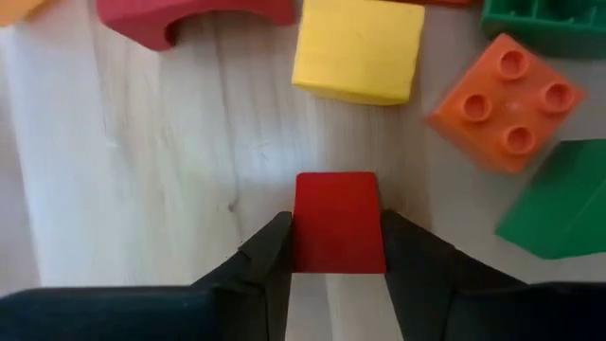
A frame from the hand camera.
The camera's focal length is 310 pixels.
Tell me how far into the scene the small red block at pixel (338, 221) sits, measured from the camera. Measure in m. 0.102 metres, roughly.
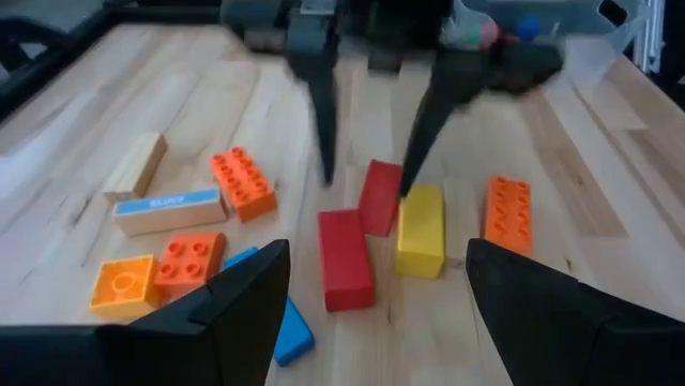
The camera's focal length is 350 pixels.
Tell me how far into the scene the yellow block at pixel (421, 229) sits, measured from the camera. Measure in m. 0.230 metres, roughly.
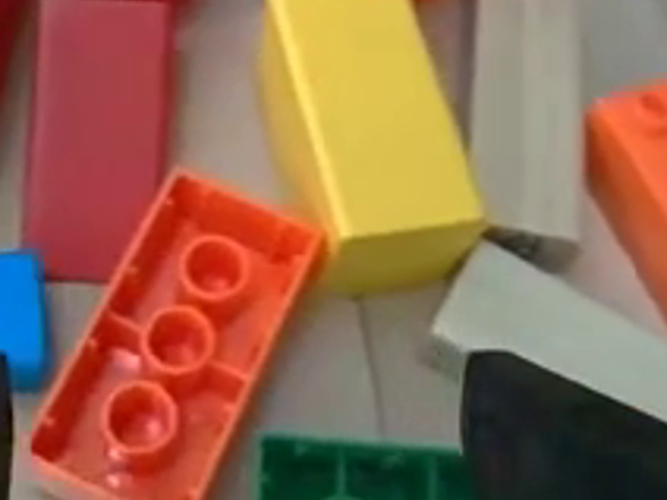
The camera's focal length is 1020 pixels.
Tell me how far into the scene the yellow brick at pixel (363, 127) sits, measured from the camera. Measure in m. 0.201 metres, roughly.
